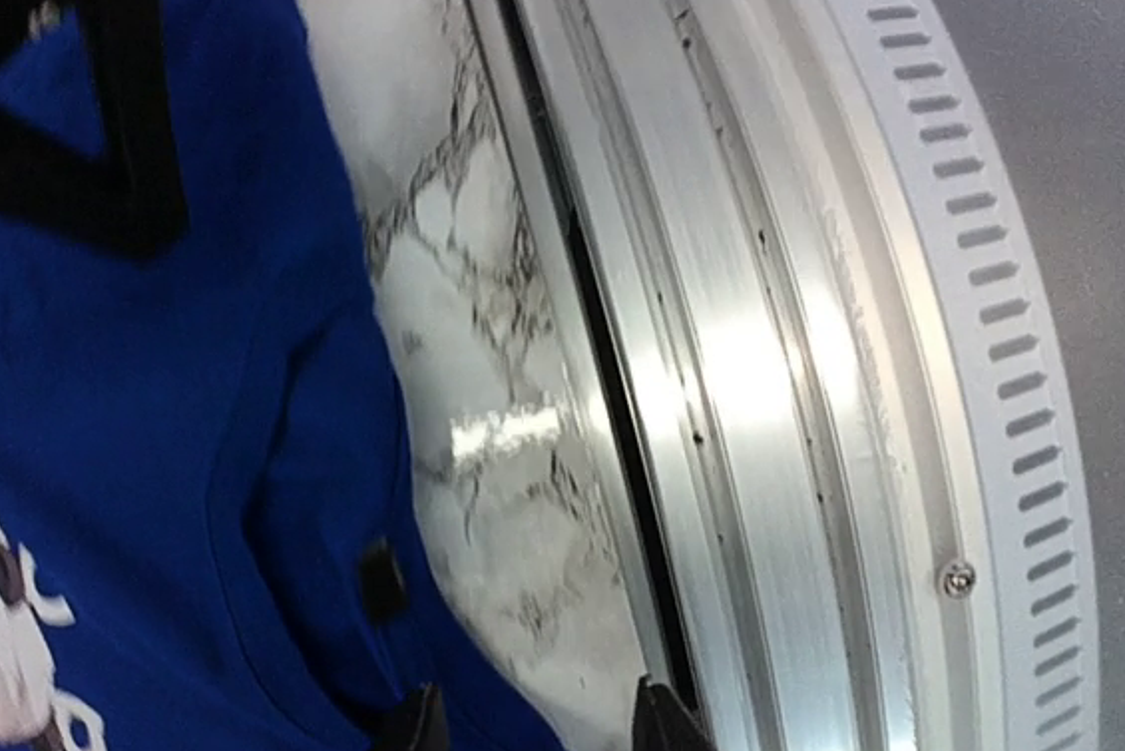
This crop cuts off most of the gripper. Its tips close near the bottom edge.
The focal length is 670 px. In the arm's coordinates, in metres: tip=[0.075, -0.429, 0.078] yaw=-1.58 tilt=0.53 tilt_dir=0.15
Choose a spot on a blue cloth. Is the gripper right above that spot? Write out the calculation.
Blue cloth: at (148, 463)
Where the gripper would land: (566, 606)
Offset right in the image ≈ -0.118 m
Offset up in the image ≈ 0.035 m
Image right, in the arm's axes = (cos(yaw), sin(yaw)) = (cos(-1.58), sin(-1.58)) = (-0.009, -1.000)
Image up, in the arm's axes = (-sin(yaw), cos(yaw)) = (1.000, -0.009)
Move = offset right * image right + offset up * image up = -0.118 * (-0.009, -1.000) + 0.035 * (1.000, -0.009) = (0.036, 0.118) m
New position = tip + move = (0.075, -0.429) + (0.036, 0.118) = (0.111, -0.311) m
Distance to move = sqrt(0.036^2 + 0.118^2) = 0.123 m
Lined up (within 0.02 m)? 0.123 >= 0.02, so no
